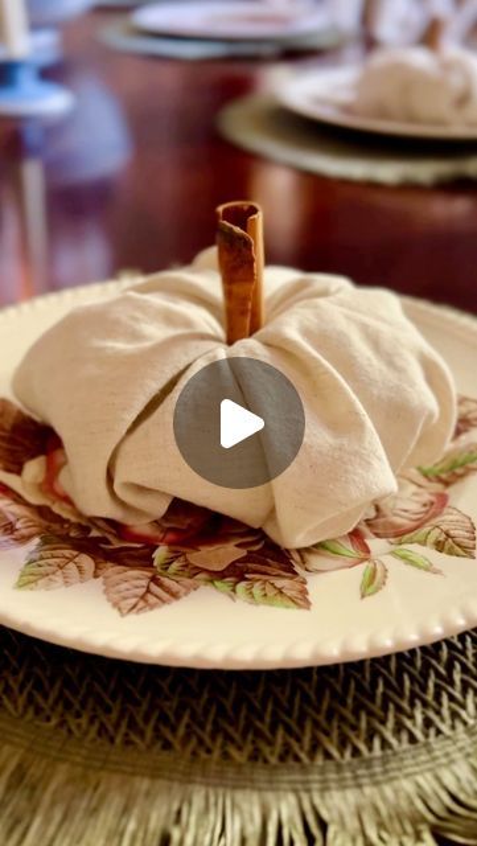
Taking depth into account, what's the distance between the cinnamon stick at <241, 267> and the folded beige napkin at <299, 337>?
Approximately 3.6 centimeters.
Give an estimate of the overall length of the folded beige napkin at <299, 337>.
Approximately 16.5 centimeters.
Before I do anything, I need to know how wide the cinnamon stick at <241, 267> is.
Approximately 1.7 centimeters.
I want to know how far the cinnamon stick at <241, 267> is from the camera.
Approximately 57.1 centimeters.
